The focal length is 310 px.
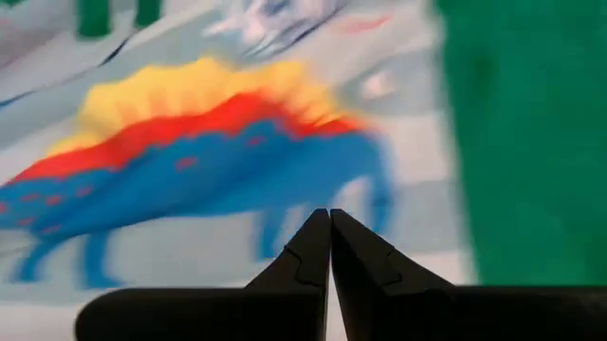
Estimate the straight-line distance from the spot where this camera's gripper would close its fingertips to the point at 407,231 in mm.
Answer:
102

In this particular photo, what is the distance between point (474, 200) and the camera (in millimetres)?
192

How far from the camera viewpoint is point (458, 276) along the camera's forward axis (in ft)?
0.613

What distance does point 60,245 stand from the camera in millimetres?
210

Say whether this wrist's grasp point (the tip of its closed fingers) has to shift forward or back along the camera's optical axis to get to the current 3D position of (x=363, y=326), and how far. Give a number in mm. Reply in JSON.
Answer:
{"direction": "back", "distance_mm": 42}

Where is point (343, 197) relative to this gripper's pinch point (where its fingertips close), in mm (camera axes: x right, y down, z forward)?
(16, -2, 90)

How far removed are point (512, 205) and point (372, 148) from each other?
0.094 metres

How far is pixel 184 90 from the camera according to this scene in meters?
0.219

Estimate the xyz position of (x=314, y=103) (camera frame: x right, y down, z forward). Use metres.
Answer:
(0.008, -0.046, 0.210)

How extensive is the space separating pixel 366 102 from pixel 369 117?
0.011m

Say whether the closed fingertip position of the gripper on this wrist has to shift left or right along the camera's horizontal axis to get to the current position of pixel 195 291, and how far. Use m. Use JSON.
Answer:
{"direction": "left", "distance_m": 0.023}

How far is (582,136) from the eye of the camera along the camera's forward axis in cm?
19.2

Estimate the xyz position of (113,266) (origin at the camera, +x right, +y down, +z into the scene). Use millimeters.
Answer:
(-128, 64, 205)

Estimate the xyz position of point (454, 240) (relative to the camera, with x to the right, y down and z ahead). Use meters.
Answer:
(0.094, 0.043, 0.190)

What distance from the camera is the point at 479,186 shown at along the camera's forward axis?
19.3 centimetres

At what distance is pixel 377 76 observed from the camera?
20.9 centimetres

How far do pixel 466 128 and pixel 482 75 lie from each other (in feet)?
0.126

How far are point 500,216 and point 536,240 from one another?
0.025 meters

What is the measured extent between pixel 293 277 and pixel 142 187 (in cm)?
18.6

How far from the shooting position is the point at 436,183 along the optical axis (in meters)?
0.196

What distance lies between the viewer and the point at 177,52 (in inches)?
8.82

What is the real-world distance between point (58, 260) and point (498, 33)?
13.31 inches
